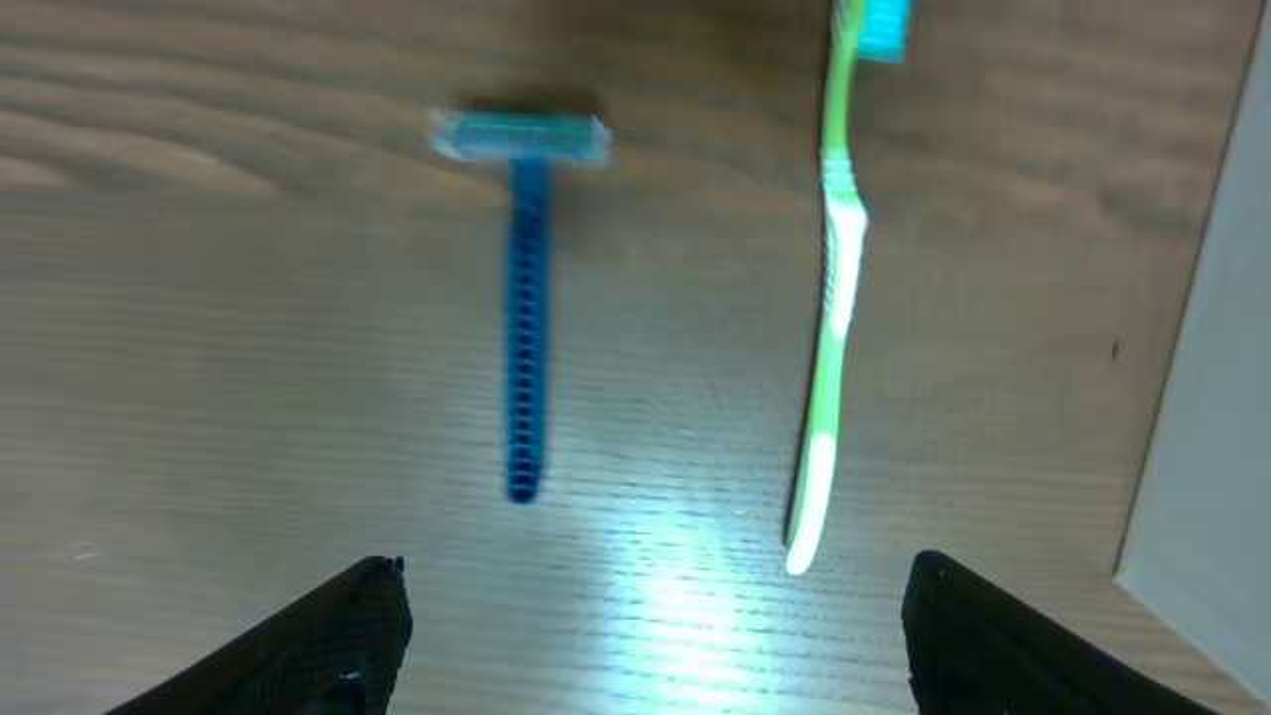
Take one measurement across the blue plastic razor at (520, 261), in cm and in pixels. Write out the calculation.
Actual size: about 11.4 cm
Endpoints: (520, 114), (520, 503)
Apparent size = 503 - 114 = 389 px
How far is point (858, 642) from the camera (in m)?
0.23
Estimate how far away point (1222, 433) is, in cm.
17.7
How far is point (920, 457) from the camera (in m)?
0.21
